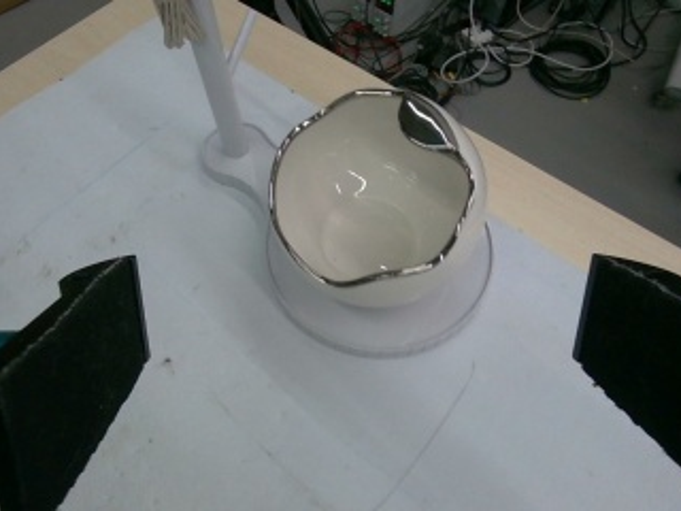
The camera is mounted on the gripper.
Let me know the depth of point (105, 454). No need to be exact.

29 cm

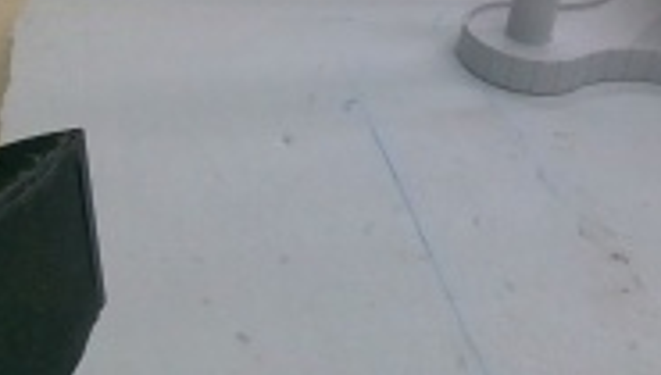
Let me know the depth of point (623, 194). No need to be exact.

28 cm

